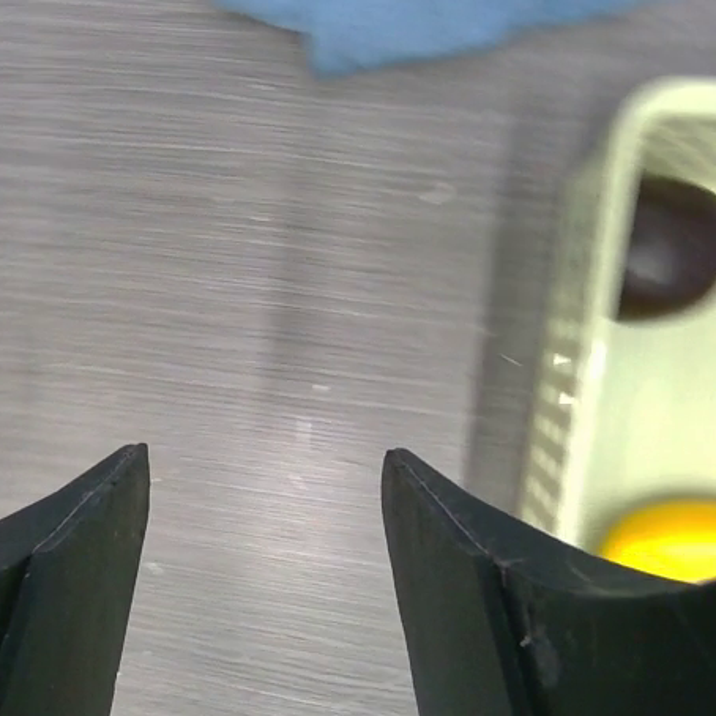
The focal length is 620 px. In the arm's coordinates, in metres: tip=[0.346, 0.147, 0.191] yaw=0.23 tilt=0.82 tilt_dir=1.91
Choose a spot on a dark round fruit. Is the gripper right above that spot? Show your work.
Dark round fruit: pixel (682, 232)
Where the gripper would land: (308, 399)
Offset right in the image ≈ 0.150 m
Offset up in the image ≈ 0.071 m
Image right, in the arm's axes = (cos(yaw), sin(yaw)) = (cos(0.23), sin(0.23)) = (0.974, 0.228)
Image up, in the arm's axes = (-sin(yaw), cos(yaw)) = (-0.228, 0.974)
Move = offset right × image right + offset up × image up = 0.150 × (0.974, 0.228) + 0.071 × (-0.228, 0.974) = (0.130, 0.103) m
New position = tip + move = (0.346, 0.147) + (0.130, 0.103) = (0.476, 0.250) m
Distance to move = √(0.130² + 0.103²) = 0.166 m
Lined up (within 0.02 m)? 0.166 ≥ 0.02, so no
